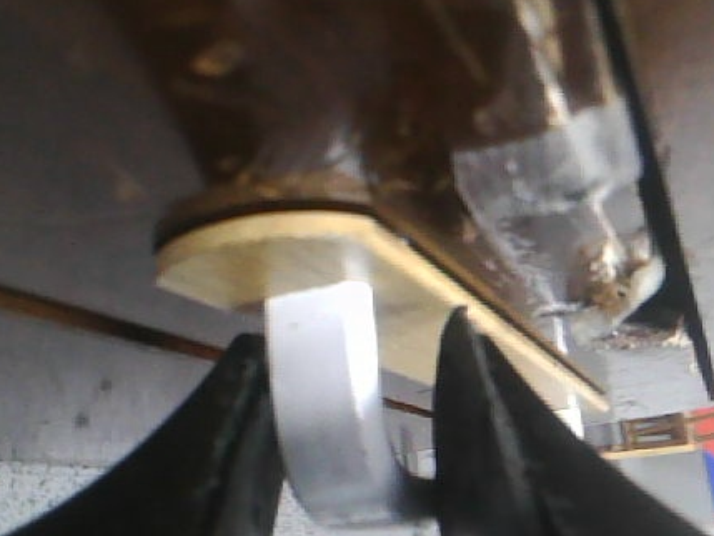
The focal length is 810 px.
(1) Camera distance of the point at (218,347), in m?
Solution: Approximately 0.145 metres.
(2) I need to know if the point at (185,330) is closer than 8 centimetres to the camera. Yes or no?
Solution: No.
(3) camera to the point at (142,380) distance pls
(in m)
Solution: Approximately 0.151 metres.
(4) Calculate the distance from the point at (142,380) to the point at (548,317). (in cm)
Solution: Approximately 7.6 centimetres.
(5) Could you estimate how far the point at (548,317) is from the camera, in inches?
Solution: Approximately 6.1 inches.
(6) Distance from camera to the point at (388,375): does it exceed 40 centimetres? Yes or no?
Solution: No.
